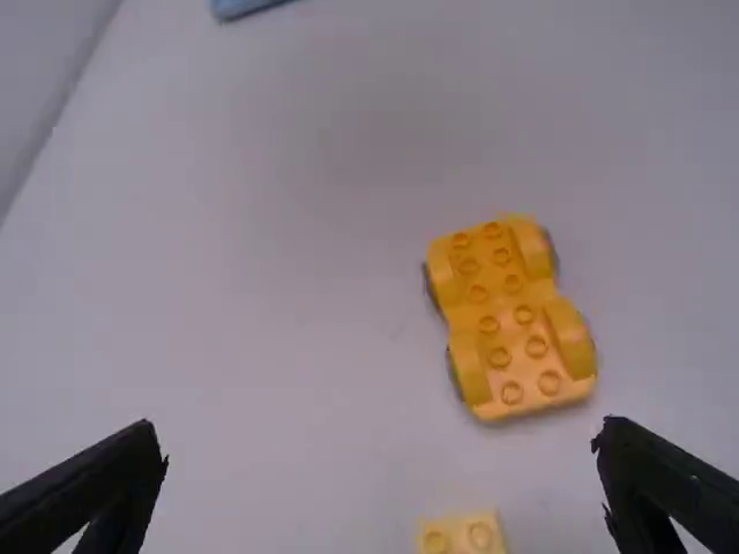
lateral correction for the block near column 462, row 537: Right: 3.1 cm
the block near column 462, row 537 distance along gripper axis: 3.9 cm
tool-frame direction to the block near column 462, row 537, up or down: Down
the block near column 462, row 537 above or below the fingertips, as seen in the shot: Below
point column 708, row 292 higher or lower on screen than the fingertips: Higher
